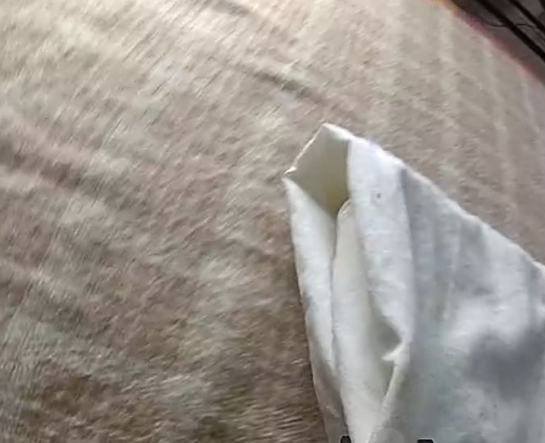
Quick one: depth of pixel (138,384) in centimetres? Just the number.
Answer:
13
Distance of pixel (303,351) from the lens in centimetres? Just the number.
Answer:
16
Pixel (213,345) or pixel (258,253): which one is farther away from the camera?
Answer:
pixel (258,253)
